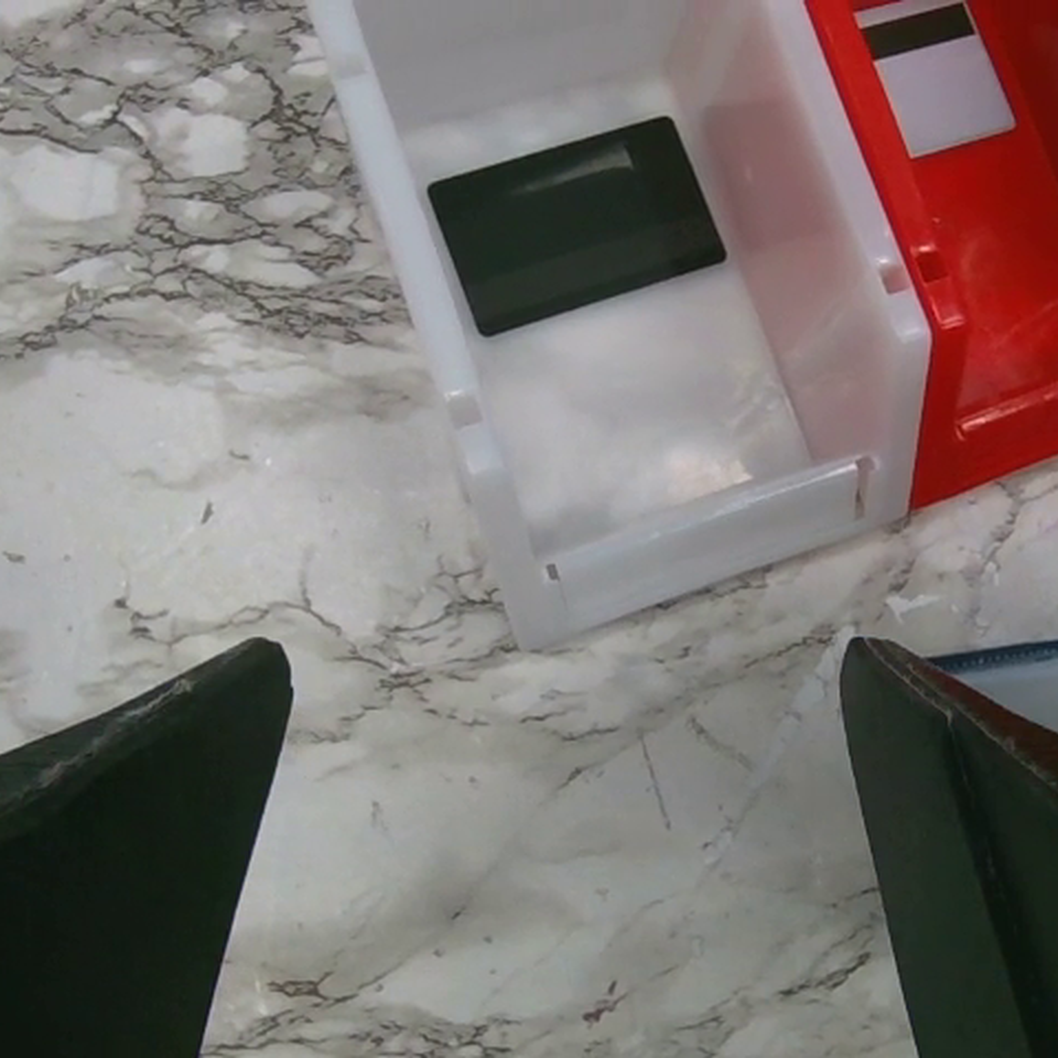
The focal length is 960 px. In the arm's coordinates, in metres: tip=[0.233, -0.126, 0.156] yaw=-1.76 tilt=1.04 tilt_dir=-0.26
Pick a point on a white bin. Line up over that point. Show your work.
White bin: at (686, 419)
Where the gripper would land: (527, 679)
Offset right in the image ≈ 0.049 m
Offset up in the image ≈ 0.082 m
Image right, in the arm's axes = (cos(yaw), sin(yaw)) = (cos(-1.76), sin(-1.76)) = (-0.188, -0.982)
Image up, in the arm's axes = (-sin(yaw), cos(yaw)) = (0.982, -0.188)
Move = offset right × image right + offset up × image up = 0.049 × (-0.188, -0.982) + 0.082 × (0.982, -0.188) = (0.071, -0.064) m
Target = tip + move = (0.233, -0.126) + (0.071, -0.064) = (0.304, -0.190) m
Distance to move = √(0.071² + (-0.064)²) = 0.096 m
Lined up before the move (within 0.02 m)? 0.096 ≥ 0.02, so no
